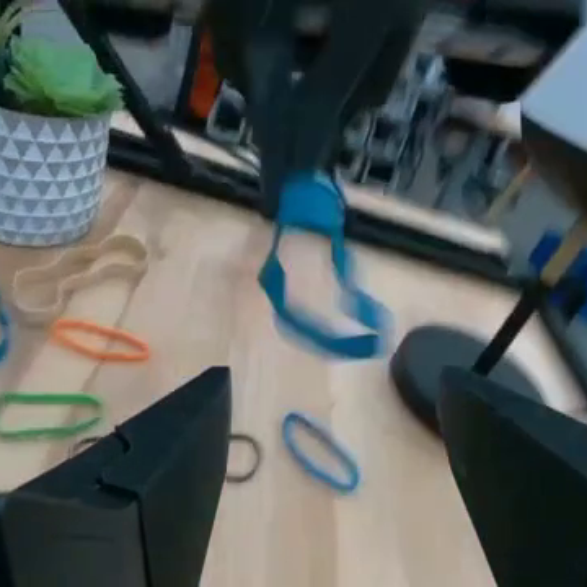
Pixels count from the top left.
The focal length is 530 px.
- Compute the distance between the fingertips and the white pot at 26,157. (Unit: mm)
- 409 mm
